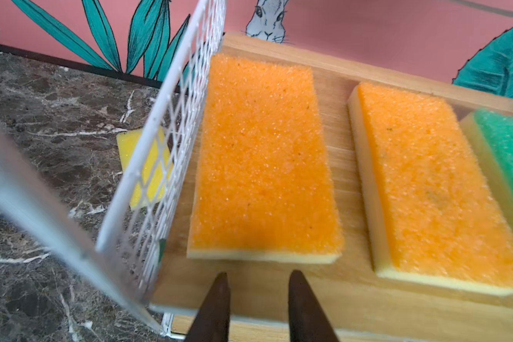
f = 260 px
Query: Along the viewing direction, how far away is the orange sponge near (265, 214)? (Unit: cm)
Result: Around 11.8 centimeters.
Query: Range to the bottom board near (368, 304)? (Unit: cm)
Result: Around 12.1 centimeters.
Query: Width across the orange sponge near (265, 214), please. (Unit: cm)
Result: Around 6.7 centimeters.
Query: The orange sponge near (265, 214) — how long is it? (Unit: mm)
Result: Around 115 millimeters.
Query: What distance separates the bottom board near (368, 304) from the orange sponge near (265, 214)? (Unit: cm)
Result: Around 6.3 centimeters.
